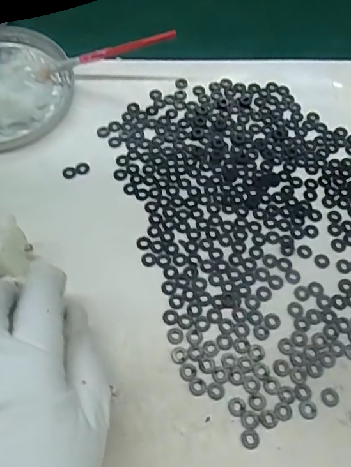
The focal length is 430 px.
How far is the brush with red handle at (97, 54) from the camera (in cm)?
36.3
